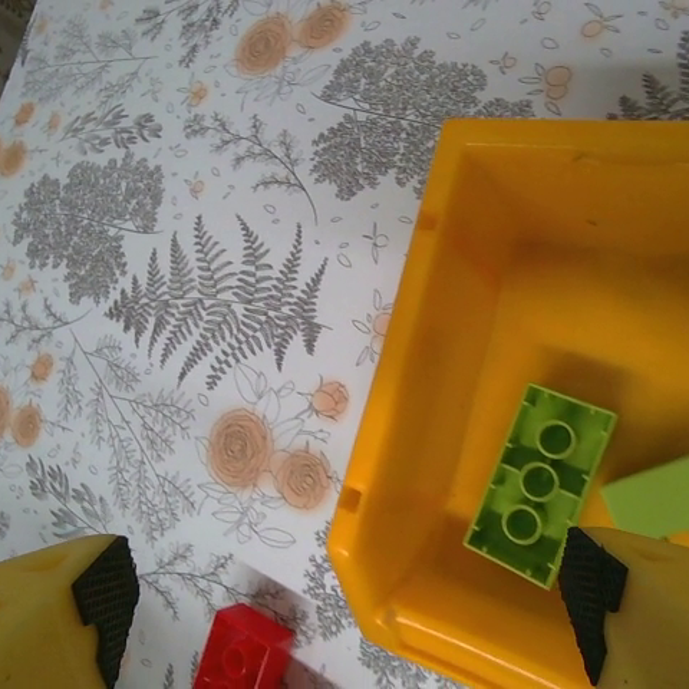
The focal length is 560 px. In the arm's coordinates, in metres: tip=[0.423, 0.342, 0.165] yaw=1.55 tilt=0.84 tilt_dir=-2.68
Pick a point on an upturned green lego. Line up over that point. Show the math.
Upturned green lego: pixel (541, 484)
Spot straight below the gripper: (505, 527)
Gap right in the image ~ 0.014 m
Gap up in the image ~ 0.014 m
Image right, in the arm's axes = (cos(yaw), sin(yaw)) = (cos(1.55), sin(1.55)) = (0.021, 1.000)
Image up, in the arm's axes = (-sin(yaw), cos(yaw)) = (-1.000, 0.021)
Move = gap right * image right + gap up * image up = 0.014 * (0.021, 1.000) + 0.014 * (-1.000, 0.021) = (-0.014, 0.014) m
Target = tip + move = (0.423, 0.342) + (-0.014, 0.014) = (0.409, 0.356) m
Distance to move = sqrt((-0.014)**2 + 0.014**2) = 0.01980 m
Lined up before moving (within 0.02 m)? 0.01980 < 0.02, so yes
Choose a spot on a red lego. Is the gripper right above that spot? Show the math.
Red lego: pixel (244, 653)
Spot straight below the gripper: (505, 527)
Gap right in the image ~ -0.116 m
Gap up in the image ~ -0.052 m
Image right, in the arm's axes = (cos(yaw), sin(yaw)) = (cos(1.55), sin(1.55)) = (0.021, 1.000)
Image up, in the arm's axes = (-sin(yaw), cos(yaw)) = (-1.000, 0.021)
Move = gap right * image right + gap up * image up = -0.116 * (0.021, 1.000) + (-0.052) * (-1.000, 0.021) = (0.050, -0.117) m
Target = tip + move = (0.423, 0.342) + (0.050, -0.117) = (0.473, 0.225) m
Distance to move = sqrt(0.050**2 + (-0.117)**2) = 0.127 m
Lined up (within 0.02 m)? 0.127 >= 0.02, so no
